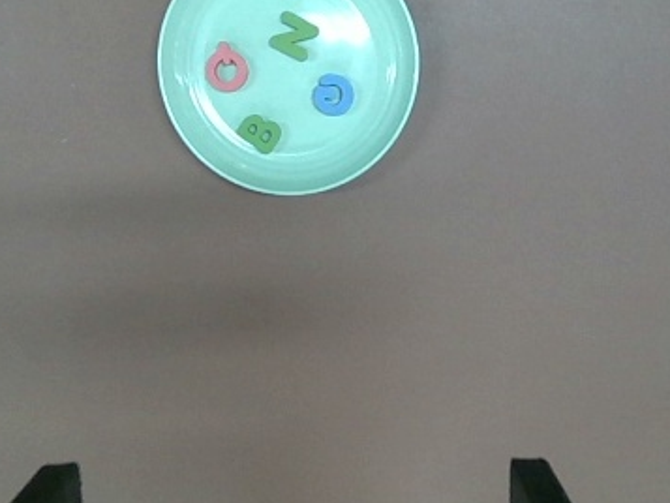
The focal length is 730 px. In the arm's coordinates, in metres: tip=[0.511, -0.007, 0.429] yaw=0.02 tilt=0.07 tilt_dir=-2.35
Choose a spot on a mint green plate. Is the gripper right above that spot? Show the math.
Mint green plate: pixel (288, 55)
Going straight down, the gripper lands at: (353, 194)
Error right in the image ≈ -0.050 m
Error up in the image ≈ 0.111 m
Image right, in the arm's axes = (cos(yaw), sin(yaw)) = (cos(0.02), sin(0.02)) = (1.000, 0.020)
Image up, in the arm's axes = (-sin(yaw), cos(yaw)) = (-0.020, 1.000)
Move = error right × image right + error up × image up = -0.050 × (1.000, 0.020) + 0.111 × (-0.020, 1.000) = (-0.052, 0.110) m
Target = tip + move = (0.511, -0.007) + (-0.052, 0.110) = (0.459, 0.103) m
Distance to move = √((-0.052)² + 0.110²) = 0.122 m
Lined up (within 0.02 m)? 0.122 ≥ 0.02, so no
